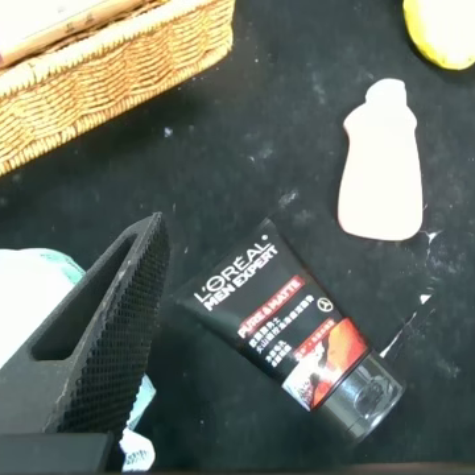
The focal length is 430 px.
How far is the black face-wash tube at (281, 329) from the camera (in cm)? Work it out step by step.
True size ≈ 12.3 cm
Opposite edges: (223, 259), (366, 433)
Size in pixels = √((366 - 223)² + (433 - 259)²) = 225 px
Distance from the camera = focal length · true size / size in pixels = 430 · 12.3 / 225 = 23.5 cm
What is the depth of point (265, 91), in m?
0.302
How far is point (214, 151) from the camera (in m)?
0.279
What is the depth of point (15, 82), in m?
0.194
